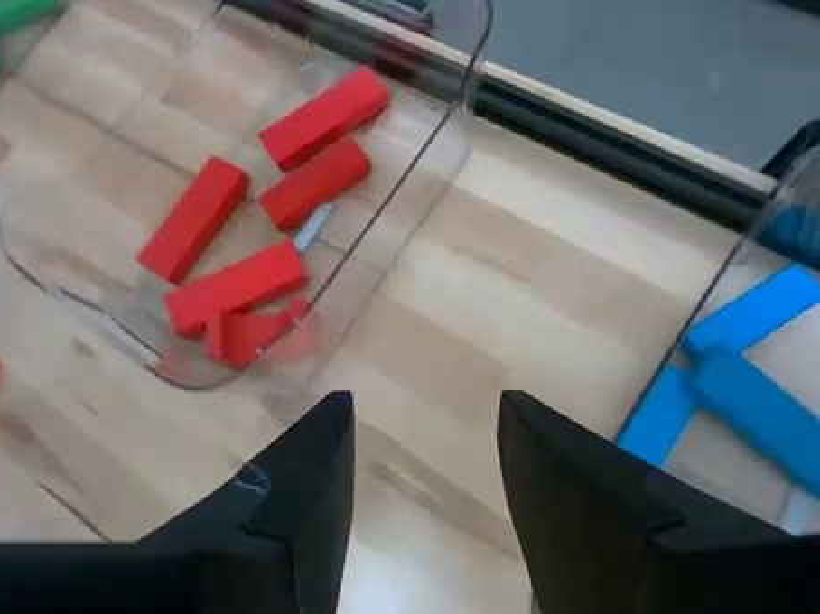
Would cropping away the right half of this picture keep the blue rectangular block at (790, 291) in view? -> No.
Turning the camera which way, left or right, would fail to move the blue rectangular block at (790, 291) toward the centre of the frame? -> Left.
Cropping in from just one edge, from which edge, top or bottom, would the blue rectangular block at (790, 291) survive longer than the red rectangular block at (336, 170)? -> Top.
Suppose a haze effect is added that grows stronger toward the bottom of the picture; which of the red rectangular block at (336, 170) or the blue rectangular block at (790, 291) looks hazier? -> The blue rectangular block.
